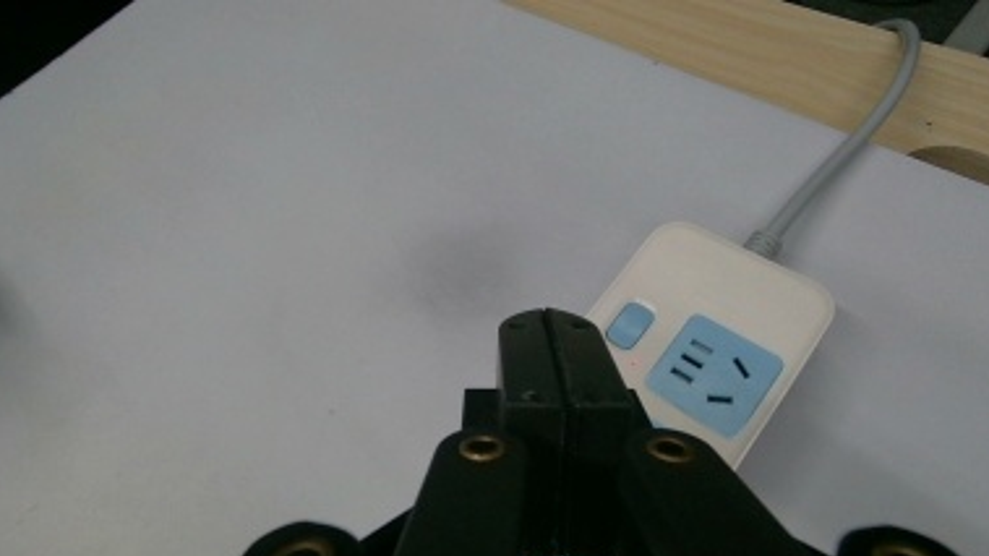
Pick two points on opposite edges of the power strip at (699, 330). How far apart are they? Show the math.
Physical size ≈ 6.8 cm
Edges: (617, 278), (789, 387)
Apparent size = √((789 − 617)² + (387 − 278)²) = 204 px
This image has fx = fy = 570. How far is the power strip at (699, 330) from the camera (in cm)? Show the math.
Depth = focal length × physical size / apparent size = 570 × 6.8 / 204 = 19.0 cm
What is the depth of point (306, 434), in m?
0.24
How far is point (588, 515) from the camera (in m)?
0.08
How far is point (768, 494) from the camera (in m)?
0.19
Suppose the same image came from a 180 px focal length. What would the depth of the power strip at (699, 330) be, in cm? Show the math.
Depth = focal length × physical size / apparent size = 180 × 6.8 / 204 = 6.0 cm
